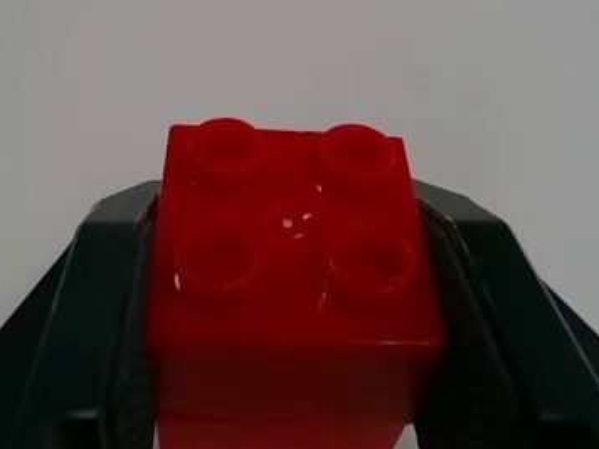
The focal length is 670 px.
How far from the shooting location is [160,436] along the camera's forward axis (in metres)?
0.083

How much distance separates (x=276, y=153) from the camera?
0.273ft

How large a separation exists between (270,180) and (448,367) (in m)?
0.029

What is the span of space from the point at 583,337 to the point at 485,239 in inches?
0.55

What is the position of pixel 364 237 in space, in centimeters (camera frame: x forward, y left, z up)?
(7.4, -0.7, -0.1)

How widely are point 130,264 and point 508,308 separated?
0.037 m

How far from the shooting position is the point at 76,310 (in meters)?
0.062

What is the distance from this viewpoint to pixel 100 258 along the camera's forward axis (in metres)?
0.067

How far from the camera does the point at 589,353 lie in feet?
0.212

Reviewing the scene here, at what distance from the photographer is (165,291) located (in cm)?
7.1

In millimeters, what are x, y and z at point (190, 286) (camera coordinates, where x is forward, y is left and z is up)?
(69, 11, -6)

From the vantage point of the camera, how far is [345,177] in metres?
0.079

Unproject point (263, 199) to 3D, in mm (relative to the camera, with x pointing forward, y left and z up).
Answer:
(79, 4, 3)

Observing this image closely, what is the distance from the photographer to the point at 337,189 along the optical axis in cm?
8.0

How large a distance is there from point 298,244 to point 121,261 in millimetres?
20

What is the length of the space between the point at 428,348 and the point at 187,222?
2.9 centimetres

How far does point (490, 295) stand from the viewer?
0.222 ft
